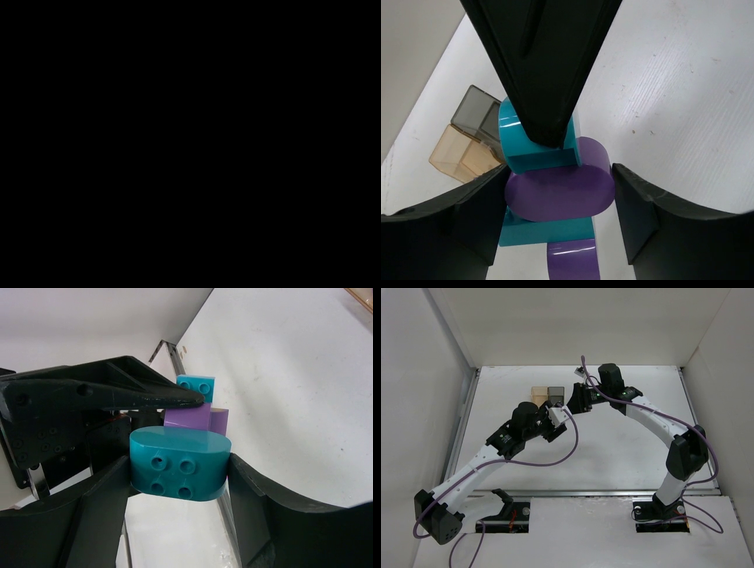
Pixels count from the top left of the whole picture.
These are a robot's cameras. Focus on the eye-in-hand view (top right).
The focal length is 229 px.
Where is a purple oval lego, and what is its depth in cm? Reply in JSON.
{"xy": [559, 188], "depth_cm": 12.2}
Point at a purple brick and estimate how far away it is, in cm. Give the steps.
Location: (570, 259)
Edges: (547, 264), (597, 259)
Size in pixels = √((597 − 547)² + (264 − 259)²) = 50 px
Real size ≈ 3.1 cm
Distance = focal length × real size / size in pixels = 229 × 3.1 / 50 = 14.2 cm
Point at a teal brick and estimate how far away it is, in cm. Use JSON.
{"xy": [547, 230], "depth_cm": 14.1}
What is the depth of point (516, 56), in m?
0.08
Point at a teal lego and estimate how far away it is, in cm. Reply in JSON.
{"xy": [533, 149], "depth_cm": 10.3}
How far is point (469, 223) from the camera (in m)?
0.09
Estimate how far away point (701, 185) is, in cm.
30.9
